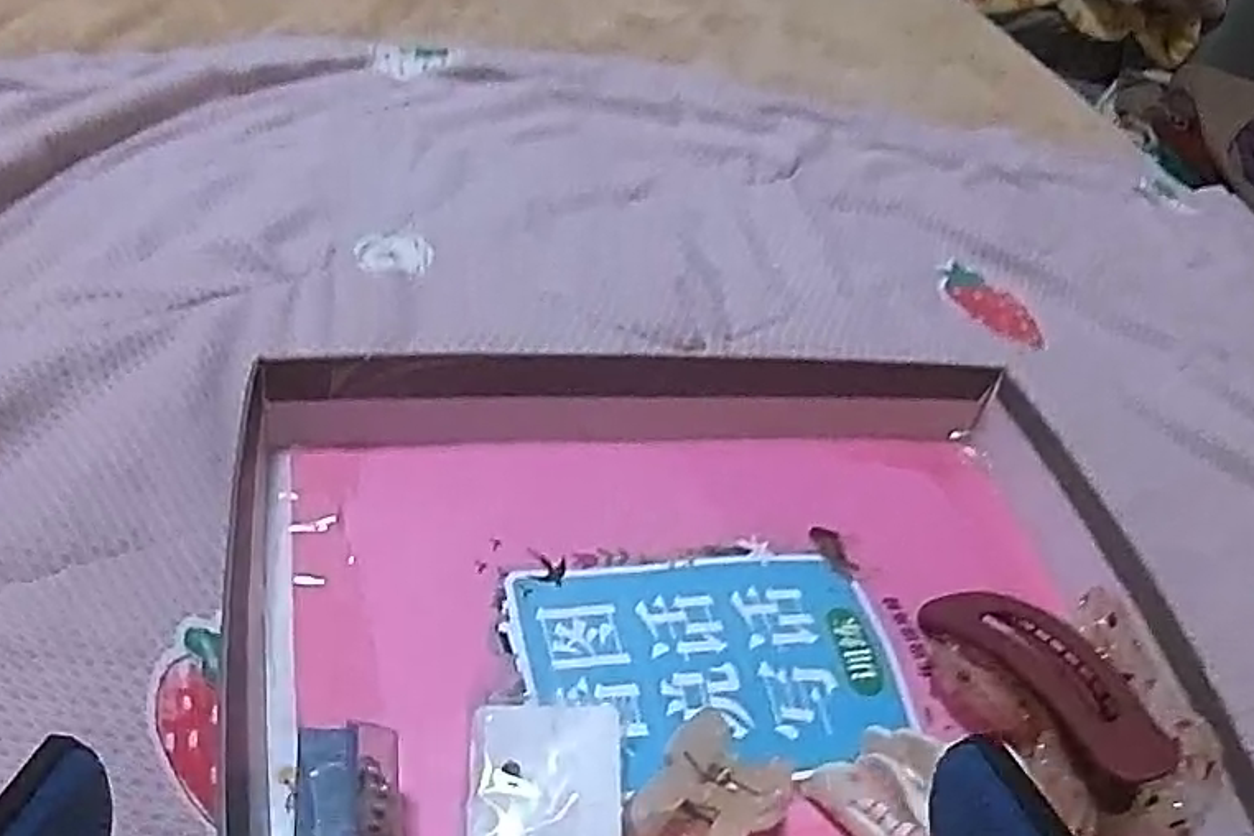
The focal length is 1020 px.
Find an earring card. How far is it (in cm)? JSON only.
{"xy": [545, 825], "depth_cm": 25.1}
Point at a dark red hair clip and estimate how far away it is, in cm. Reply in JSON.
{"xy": [1044, 685], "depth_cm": 27.7}
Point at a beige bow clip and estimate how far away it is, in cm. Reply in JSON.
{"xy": [706, 817], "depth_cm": 24.7}
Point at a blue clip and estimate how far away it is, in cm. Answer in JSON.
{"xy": [344, 825], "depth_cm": 22.5}
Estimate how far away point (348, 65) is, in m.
0.57
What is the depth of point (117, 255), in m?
0.41
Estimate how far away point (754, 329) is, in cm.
44.3
